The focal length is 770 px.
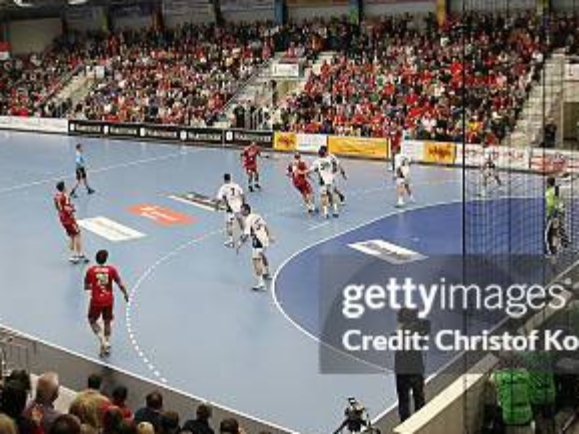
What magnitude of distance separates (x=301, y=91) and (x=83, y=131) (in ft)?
39.6

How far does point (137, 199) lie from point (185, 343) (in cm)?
1125

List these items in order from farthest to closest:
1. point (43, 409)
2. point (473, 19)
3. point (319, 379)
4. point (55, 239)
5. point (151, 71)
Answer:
point (151, 71)
point (473, 19)
point (55, 239)
point (319, 379)
point (43, 409)

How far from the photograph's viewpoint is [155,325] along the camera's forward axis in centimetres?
1279

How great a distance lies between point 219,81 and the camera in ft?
125

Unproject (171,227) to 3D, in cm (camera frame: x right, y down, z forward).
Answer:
(-302, 25, 1930)

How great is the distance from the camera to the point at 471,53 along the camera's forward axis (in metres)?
31.9

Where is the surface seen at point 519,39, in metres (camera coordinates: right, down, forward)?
(9.17, -7.20, 31.61)

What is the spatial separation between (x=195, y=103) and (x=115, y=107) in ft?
17.8

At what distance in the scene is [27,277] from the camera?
605 inches

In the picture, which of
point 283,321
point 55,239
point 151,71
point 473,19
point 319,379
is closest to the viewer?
point 319,379

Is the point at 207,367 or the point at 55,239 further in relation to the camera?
the point at 55,239

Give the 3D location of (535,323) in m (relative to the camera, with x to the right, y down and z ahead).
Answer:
(3.24, 1.40, 10.70)

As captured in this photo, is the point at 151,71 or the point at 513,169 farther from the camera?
the point at 151,71

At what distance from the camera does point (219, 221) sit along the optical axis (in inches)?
784

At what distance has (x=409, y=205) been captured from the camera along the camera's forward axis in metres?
21.2

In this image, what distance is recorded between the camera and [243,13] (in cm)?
4191

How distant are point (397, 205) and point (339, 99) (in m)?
12.8

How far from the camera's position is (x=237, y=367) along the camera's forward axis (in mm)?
11122

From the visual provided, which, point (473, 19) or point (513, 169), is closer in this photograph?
point (513, 169)

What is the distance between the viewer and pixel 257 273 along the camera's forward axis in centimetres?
1482

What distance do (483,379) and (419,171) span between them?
58.8ft

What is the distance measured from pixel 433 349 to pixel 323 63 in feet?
85.8
